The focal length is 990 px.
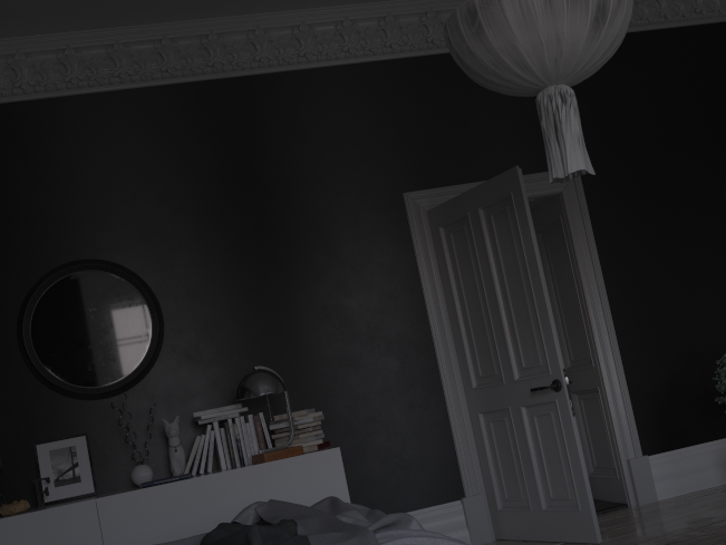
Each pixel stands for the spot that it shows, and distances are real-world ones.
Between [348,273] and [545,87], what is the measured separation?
3.02 m

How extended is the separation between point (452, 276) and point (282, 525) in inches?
148

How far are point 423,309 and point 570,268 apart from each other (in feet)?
4.28

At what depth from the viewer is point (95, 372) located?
6.39 meters

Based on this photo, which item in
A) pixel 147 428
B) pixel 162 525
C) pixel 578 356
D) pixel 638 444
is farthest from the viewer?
pixel 578 356

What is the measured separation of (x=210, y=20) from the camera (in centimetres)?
689

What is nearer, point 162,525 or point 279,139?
point 162,525

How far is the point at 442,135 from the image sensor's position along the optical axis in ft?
23.8

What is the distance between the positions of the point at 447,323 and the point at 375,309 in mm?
537

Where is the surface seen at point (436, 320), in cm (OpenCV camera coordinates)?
(52, 34, 698)

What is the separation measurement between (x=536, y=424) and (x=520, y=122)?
237 cm

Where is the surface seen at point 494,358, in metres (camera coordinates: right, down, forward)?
(0.89, 0.58, 6.65)

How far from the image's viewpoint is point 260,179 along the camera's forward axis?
6895 mm

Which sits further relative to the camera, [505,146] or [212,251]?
[505,146]

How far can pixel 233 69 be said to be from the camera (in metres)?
6.96

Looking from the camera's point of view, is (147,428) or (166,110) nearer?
(147,428)

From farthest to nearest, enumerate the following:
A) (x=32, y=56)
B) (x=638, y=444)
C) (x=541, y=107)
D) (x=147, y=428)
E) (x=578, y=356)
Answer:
(x=578, y=356), (x=638, y=444), (x=32, y=56), (x=147, y=428), (x=541, y=107)

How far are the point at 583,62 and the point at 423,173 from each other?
3196 mm

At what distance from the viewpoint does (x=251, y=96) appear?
6987mm

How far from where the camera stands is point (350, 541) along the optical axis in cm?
303

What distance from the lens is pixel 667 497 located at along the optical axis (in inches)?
280

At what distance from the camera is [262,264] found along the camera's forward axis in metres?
6.80

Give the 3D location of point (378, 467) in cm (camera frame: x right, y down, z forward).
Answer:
(11, 134, 673)
